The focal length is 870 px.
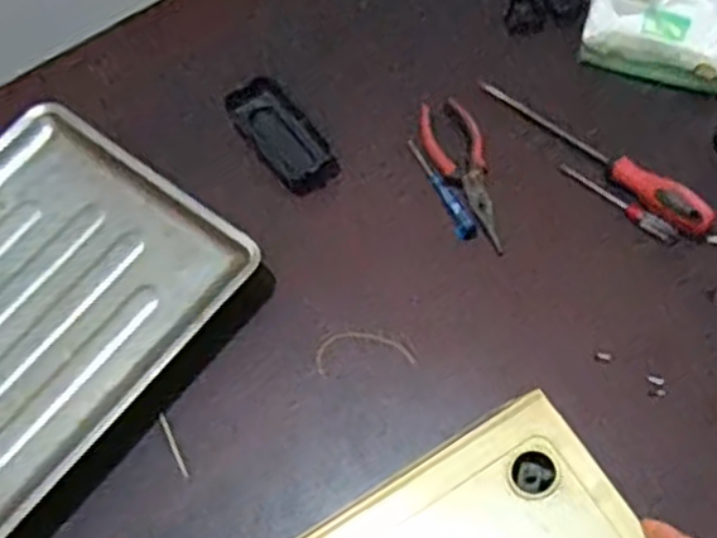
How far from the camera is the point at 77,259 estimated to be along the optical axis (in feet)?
2.499

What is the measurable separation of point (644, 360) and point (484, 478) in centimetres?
19.1

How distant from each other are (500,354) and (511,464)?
0.133 metres

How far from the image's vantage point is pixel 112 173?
782 mm

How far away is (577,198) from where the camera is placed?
0.760 meters

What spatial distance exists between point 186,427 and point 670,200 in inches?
17.49

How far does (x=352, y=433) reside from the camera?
69.8 cm

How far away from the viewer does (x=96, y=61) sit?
0.963 metres

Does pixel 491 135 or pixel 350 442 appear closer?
pixel 350 442

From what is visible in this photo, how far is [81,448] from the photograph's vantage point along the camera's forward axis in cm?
68.8

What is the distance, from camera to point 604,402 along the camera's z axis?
0.682 m

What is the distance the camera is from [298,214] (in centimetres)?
79.4

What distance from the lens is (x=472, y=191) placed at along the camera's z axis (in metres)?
0.774

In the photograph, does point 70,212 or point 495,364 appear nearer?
point 495,364

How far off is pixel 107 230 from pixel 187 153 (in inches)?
4.34

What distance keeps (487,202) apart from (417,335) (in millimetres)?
138

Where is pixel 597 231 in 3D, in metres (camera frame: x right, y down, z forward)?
(0.208, -0.033, 0.742)

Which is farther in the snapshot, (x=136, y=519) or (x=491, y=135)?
(x=491, y=135)

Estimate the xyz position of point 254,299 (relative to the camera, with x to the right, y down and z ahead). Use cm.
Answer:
(-8.2, 2.8, 74.6)

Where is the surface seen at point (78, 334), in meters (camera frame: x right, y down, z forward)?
(-0.217, 0.056, 0.737)

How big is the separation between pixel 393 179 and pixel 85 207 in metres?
0.255
